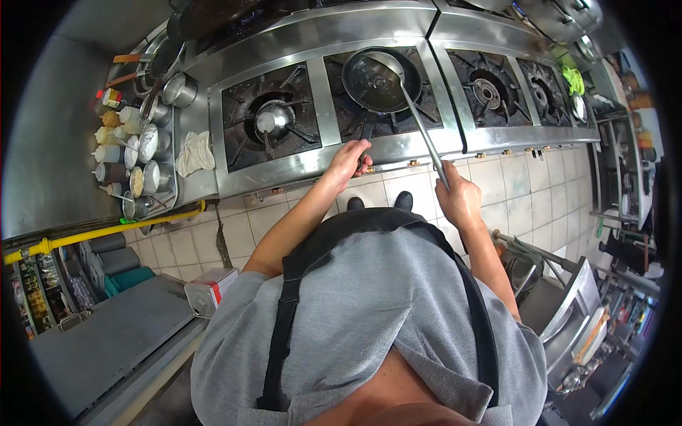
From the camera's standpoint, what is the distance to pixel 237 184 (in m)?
0.613

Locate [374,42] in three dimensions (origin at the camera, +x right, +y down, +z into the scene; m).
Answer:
(0.119, -0.539, 0.532)

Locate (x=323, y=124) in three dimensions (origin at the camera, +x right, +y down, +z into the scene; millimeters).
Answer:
(-36, -242, 571)

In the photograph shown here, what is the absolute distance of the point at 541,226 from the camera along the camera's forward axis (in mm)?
1171

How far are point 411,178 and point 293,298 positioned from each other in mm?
1239

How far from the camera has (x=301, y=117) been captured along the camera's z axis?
22.63 inches

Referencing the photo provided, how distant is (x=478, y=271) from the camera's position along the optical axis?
13.42 inches

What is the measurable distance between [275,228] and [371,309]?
253 millimetres

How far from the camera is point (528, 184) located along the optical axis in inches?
46.93

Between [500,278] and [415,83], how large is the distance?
20.31 inches

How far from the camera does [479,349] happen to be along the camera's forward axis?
0.443ft

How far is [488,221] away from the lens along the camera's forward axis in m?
1.258

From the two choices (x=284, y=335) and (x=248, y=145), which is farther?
(x=248, y=145)

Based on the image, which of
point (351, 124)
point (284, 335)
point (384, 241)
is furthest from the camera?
point (351, 124)

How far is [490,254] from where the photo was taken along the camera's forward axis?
1.078 ft

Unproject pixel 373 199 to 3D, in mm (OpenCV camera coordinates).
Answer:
(222, -73, 1293)

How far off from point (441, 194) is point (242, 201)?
1.311 meters

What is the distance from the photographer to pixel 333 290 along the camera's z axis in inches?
8.52

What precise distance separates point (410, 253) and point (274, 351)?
19.1 centimetres

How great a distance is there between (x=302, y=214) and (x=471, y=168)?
4.197 feet

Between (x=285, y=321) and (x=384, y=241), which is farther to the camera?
(x=384, y=241)

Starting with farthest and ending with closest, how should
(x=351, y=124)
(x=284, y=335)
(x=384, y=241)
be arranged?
(x=351, y=124) → (x=384, y=241) → (x=284, y=335)
